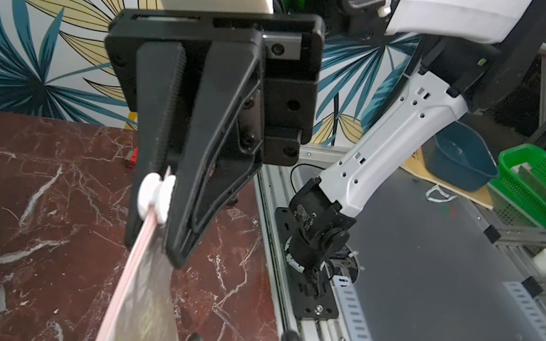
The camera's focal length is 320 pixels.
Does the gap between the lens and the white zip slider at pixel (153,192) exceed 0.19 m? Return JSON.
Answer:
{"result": false}
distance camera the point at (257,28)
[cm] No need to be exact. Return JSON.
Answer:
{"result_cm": 15}
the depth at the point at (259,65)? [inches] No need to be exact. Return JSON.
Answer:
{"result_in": 5}
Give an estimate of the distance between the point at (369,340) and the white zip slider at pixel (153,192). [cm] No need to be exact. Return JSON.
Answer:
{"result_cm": 50}
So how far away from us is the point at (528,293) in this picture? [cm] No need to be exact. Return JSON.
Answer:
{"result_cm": 70}
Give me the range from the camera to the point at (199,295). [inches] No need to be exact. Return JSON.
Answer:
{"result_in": 18}
